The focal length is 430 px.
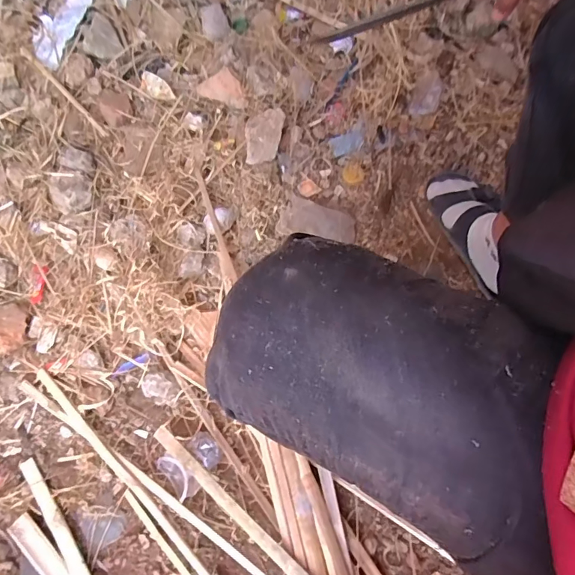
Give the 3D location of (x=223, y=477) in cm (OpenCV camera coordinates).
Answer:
(-10.3, 30.3, 68.9)

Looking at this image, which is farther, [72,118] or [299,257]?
[72,118]

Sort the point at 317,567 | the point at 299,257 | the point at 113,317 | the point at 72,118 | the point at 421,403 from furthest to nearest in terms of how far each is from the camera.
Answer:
the point at 72,118 → the point at 113,317 → the point at 317,567 → the point at 299,257 → the point at 421,403

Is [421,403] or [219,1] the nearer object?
[421,403]

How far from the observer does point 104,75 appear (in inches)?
31.56

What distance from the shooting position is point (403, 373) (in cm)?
30.5

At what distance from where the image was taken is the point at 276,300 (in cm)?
31.3

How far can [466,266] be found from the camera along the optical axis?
770 millimetres

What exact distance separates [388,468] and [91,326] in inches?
22.44

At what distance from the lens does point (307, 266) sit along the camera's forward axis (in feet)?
1.075

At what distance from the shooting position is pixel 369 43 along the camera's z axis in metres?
0.788

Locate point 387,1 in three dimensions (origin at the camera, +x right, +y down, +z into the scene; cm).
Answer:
(18.9, -54.5, 81.0)

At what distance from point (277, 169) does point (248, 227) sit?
124mm

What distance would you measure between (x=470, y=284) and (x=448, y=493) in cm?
50.7

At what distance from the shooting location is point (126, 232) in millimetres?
738

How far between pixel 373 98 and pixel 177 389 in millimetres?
621

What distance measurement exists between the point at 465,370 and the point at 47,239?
2.360 feet

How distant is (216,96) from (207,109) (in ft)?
0.093

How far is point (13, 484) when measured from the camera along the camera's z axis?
68.9 cm

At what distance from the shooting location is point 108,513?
67.6 cm

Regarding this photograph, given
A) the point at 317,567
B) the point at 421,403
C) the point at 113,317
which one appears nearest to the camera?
the point at 421,403

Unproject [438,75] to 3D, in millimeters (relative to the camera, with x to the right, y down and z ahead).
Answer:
(273, -385, 781)

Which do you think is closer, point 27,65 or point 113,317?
point 113,317
